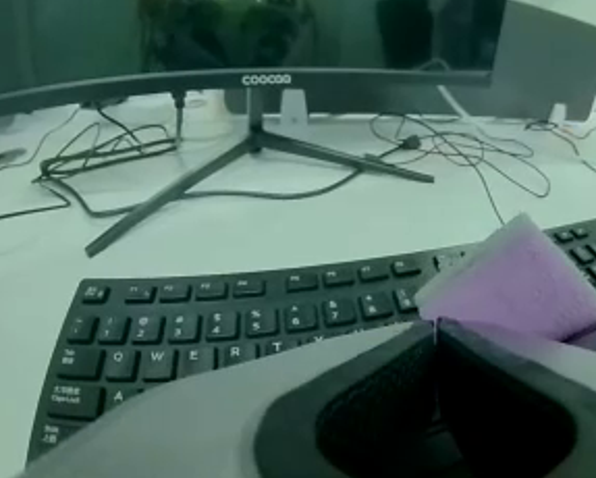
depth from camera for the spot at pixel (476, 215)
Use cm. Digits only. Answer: 27.0
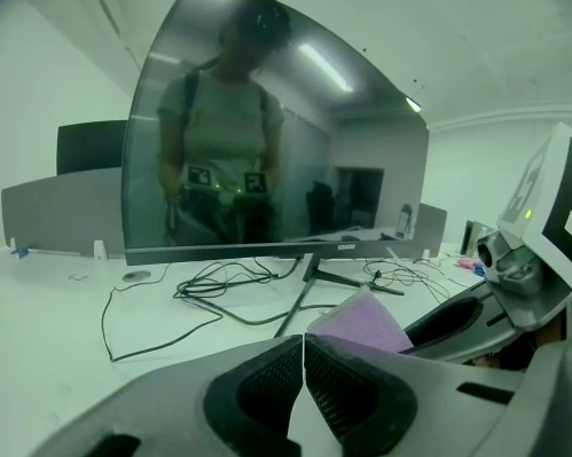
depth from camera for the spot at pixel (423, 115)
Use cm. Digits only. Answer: 268.4
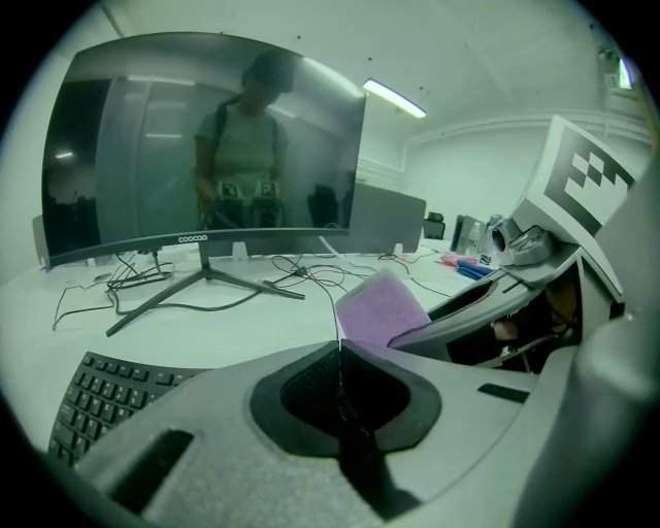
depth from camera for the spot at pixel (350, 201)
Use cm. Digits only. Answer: 34.4
